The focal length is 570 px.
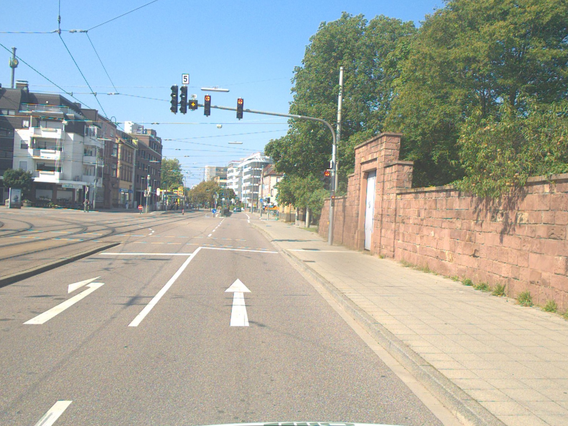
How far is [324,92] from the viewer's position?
121ft

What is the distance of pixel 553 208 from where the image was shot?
8738mm

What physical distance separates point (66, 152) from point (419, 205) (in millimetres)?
72573

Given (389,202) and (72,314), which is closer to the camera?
(72,314)

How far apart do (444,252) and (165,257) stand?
7.64 meters

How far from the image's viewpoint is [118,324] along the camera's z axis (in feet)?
24.4

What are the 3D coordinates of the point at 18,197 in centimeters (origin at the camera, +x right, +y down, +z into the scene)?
(-3200, -182, 6878)

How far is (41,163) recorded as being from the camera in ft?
259

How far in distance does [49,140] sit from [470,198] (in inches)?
3019

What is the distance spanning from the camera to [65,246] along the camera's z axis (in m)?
18.6

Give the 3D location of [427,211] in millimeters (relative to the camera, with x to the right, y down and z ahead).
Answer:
(3609, -43, 14411)

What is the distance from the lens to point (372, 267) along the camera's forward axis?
14.4m

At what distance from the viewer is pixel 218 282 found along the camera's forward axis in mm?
11619

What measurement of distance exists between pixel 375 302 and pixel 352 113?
31496mm

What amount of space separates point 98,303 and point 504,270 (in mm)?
6958

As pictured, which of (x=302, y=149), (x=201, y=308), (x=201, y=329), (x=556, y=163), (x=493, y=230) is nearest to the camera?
(x=201, y=329)

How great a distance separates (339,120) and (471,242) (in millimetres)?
24002

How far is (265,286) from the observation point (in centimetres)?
1124

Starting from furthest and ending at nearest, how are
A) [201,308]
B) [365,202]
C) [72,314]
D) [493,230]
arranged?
[365,202], [493,230], [201,308], [72,314]

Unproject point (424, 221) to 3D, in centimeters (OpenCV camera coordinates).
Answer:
(357, 21, 1468)

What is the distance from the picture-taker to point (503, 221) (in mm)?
10320

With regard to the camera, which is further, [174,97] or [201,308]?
[174,97]

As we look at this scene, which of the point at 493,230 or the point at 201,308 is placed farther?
the point at 493,230
